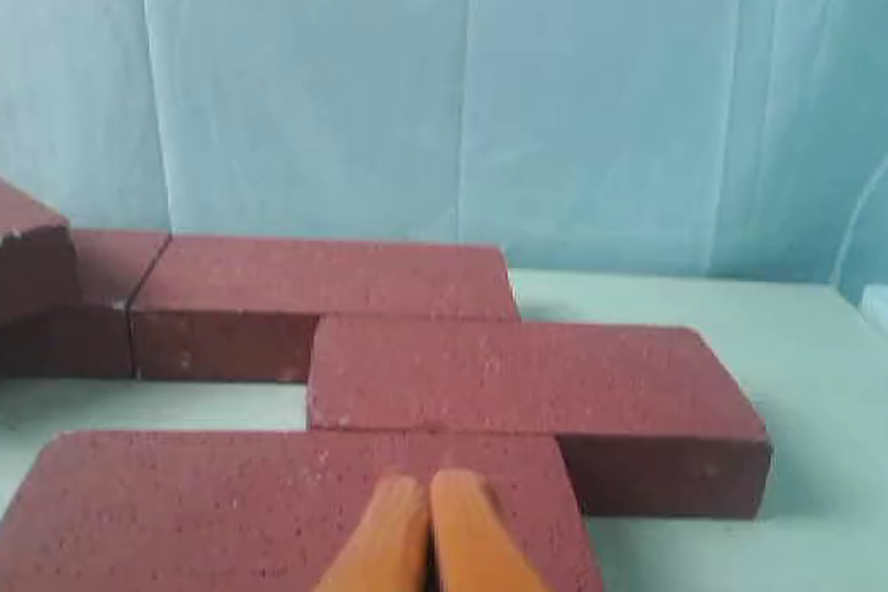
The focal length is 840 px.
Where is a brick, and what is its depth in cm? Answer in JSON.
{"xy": [661, 435], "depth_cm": 41.5}
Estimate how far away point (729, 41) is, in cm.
64.2
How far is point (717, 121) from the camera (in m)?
0.670
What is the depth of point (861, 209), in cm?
70.3
